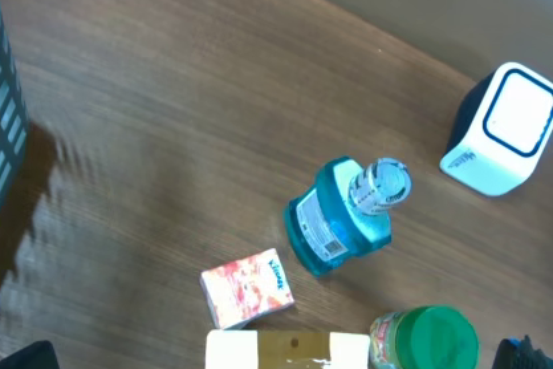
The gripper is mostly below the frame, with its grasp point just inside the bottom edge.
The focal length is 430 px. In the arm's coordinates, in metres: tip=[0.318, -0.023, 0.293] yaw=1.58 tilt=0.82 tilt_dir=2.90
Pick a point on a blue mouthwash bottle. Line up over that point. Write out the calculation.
Blue mouthwash bottle: at (337, 215)
Going straight down, the gripper lands at: (184, 359)
Gap right in the image ≈ 0.096 m
Gap up in the image ≈ 0.102 m
Image right, in the arm's axes = (cos(yaw), sin(yaw)) = (cos(1.58), sin(1.58)) = (-0.009, 1.000)
Image up, in the arm's axes = (-sin(yaw), cos(yaw)) = (-1.000, -0.009)
Move = gap right × image right + gap up × image up = 0.096 × (-0.009, 1.000) + 0.102 × (-1.000, -0.009) = (-0.103, 0.095) m
New position = tip + move = (0.318, -0.023) + (-0.103, 0.095) = (0.215, 0.072) m
Distance to move = √((-0.103)² + 0.095²) = 0.140 m
Lined up before the move (within 0.02 m)? 0.140 ≥ 0.02, so no
